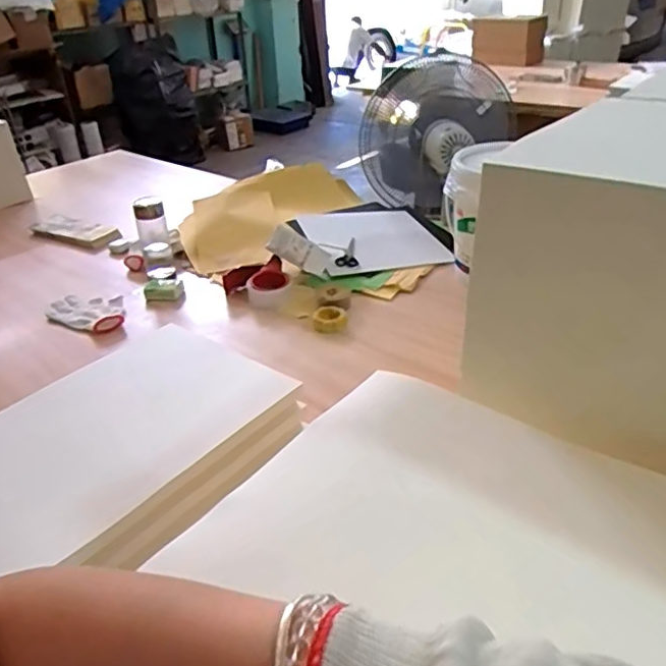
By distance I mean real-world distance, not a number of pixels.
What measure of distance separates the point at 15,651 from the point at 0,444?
47.5cm

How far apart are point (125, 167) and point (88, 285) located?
34.38 inches

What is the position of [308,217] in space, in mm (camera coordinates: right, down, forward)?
(-63, -289, 1517)

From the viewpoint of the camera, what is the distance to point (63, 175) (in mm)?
2131

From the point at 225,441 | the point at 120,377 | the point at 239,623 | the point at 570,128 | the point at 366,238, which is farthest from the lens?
the point at 366,238

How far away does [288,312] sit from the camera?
125.3 cm

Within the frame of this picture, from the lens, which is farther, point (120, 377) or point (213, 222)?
point (213, 222)

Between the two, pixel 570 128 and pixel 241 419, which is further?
pixel 241 419

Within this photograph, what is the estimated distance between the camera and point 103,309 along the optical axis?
1276mm

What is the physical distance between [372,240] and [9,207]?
3.909ft

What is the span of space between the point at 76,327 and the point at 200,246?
38.5 centimetres

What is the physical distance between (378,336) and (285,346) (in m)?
0.18

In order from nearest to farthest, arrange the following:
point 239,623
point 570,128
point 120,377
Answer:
point 239,623 → point 570,128 → point 120,377

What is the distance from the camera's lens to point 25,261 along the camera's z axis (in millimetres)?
1547

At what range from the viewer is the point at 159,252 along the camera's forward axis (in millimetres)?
1399

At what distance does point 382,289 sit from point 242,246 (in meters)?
0.42

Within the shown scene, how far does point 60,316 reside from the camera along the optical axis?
126.9 cm

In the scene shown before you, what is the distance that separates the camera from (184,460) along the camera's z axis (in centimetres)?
63.3

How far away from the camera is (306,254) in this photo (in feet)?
4.29

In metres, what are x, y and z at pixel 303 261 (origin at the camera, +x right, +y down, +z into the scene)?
(-0.063, -0.155, 1.307)

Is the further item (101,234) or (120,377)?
(101,234)

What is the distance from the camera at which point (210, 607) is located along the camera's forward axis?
291 millimetres

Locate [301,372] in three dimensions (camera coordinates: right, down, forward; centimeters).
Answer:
(-5.8, 7.1, 113.1)
